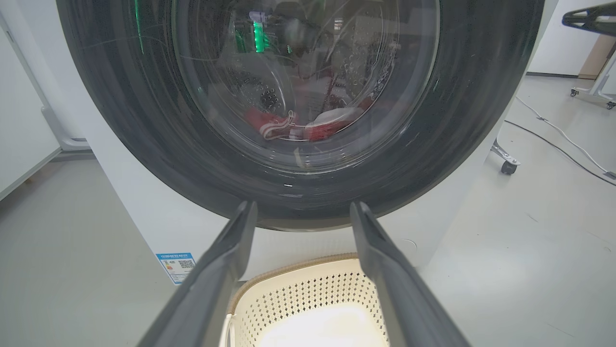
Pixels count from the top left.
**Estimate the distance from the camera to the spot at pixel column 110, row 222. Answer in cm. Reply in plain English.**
It's about 64.3 centimeters away.

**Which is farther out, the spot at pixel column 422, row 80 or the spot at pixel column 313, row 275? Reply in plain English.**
The farther one is the spot at pixel column 313, row 275.

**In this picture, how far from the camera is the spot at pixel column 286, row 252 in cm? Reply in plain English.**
Estimated at 42.7 centimeters.

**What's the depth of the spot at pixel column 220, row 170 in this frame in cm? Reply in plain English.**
29.5 centimeters from the camera.

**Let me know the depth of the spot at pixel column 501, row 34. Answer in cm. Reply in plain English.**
It's roughly 22.1 centimeters from the lens.

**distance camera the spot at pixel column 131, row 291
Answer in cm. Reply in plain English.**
About 48.4 centimeters.

